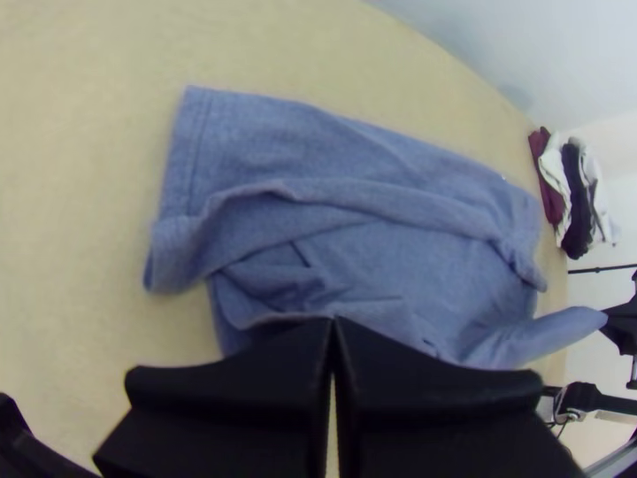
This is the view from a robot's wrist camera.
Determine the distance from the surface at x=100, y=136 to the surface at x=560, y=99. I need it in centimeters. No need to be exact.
approx. 109 centimeters
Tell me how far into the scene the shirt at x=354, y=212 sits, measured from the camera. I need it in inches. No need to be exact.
approx. 10 inches
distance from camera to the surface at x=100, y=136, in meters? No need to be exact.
approx. 0.17 meters
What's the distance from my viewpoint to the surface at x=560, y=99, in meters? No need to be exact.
approx. 0.65 meters
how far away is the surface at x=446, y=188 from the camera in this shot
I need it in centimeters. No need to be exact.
approx. 33 centimeters
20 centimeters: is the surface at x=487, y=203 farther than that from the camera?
yes
